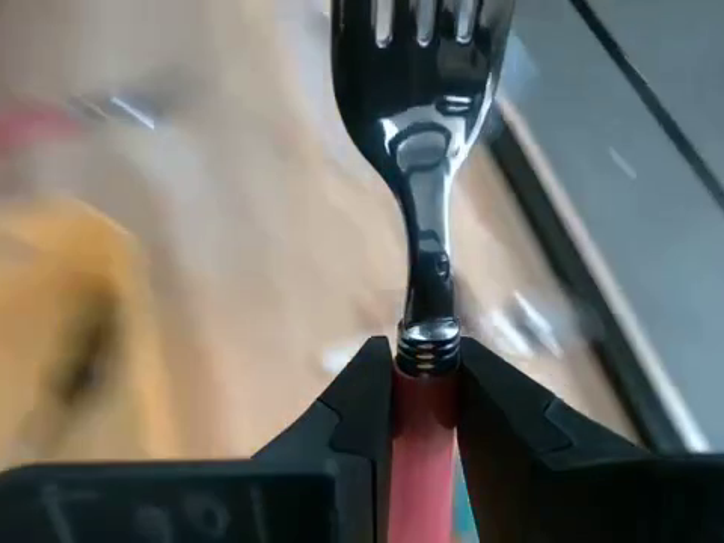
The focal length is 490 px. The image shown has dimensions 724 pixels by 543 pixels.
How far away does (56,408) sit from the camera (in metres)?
0.267

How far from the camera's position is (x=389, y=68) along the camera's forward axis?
0.083 m

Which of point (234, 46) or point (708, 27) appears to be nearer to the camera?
point (234, 46)

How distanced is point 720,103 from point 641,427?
210.6 centimetres

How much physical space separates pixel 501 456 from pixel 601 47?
225.2 centimetres

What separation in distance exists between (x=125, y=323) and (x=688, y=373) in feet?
4.796

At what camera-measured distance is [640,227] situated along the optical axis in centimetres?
151.0

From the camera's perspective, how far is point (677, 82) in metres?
1.859

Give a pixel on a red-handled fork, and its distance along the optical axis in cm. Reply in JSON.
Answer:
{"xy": [408, 136], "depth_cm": 8.5}

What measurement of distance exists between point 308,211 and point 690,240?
1.589 m

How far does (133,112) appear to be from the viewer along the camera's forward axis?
0.367m

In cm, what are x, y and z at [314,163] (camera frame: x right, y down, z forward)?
(-3.5, -8.0, 36.4)

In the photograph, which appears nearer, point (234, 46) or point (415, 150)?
point (415, 150)

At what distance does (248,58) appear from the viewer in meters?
0.405

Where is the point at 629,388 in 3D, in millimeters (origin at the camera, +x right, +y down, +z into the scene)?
(166, 73, 296)

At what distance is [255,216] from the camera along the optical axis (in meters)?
0.339

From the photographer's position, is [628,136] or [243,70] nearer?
[243,70]

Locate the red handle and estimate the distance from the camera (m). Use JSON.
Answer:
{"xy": [426, 411], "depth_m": 0.089}

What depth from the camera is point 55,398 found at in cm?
26.9
